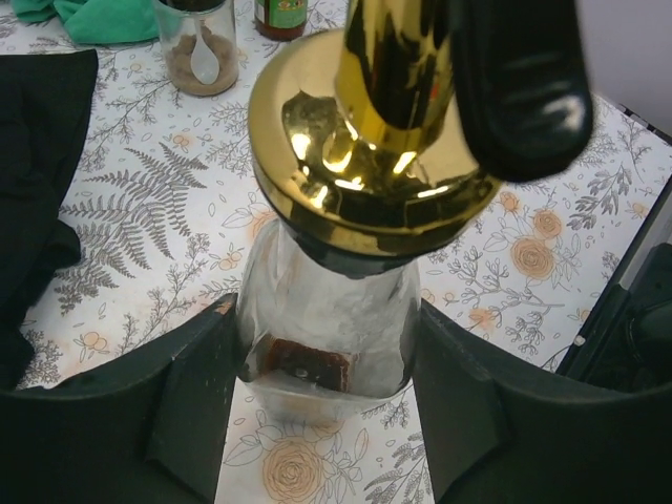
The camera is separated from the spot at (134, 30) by 15 in.
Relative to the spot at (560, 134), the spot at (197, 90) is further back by 13 in.
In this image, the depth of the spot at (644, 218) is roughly 15 in.
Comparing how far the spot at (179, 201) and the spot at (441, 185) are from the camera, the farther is the spot at (179, 201).
